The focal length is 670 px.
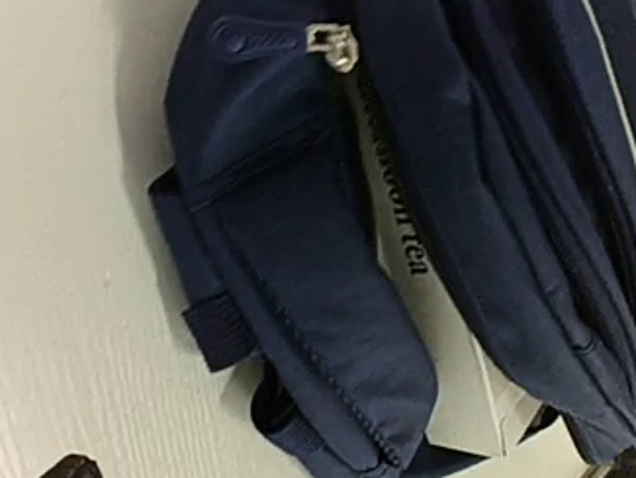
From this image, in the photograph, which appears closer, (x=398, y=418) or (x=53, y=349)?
(x=53, y=349)

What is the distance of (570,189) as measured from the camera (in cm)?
20.3

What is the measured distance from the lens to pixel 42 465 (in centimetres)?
21.0

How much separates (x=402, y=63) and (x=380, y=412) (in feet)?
0.446

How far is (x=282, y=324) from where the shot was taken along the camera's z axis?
0.231 metres

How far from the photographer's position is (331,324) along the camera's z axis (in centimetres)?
23.0

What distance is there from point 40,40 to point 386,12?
11.7 centimetres

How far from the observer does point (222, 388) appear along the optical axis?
266 millimetres

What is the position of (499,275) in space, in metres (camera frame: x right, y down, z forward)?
(0.058, 0.012, 0.207)

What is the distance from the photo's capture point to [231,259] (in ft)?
0.734

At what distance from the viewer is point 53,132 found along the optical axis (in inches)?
8.35

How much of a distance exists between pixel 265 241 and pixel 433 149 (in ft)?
0.204

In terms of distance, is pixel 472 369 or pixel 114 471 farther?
pixel 472 369

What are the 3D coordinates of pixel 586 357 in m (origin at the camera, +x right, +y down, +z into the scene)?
(0.092, 0.043, 0.218)

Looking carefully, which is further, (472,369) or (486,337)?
(472,369)

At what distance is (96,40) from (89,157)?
0.138 feet

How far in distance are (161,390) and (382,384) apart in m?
0.083

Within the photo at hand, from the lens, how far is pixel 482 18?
0.191 metres

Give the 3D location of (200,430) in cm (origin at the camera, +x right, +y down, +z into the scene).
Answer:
(-4.7, 7.7, 25.8)

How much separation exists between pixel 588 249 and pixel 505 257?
3.0cm

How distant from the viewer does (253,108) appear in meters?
0.207
